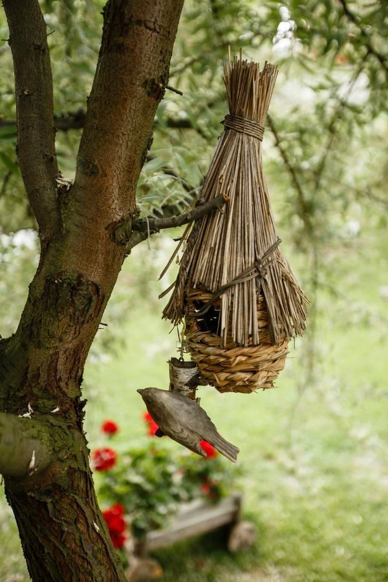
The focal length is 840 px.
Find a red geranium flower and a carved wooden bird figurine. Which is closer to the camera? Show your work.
Red geranium flower: pixel (116, 524), depth ~ 216.8 cm
Carved wooden bird figurine: pixel (184, 421), depth ~ 100.9 cm
Comparison: 100.9 < 216.8
Closer to the camera: carved wooden bird figurine
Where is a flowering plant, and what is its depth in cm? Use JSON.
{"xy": [158, 483], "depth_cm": 244.7}
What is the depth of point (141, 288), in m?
2.517
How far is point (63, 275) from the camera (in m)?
0.989
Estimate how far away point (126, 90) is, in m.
0.963
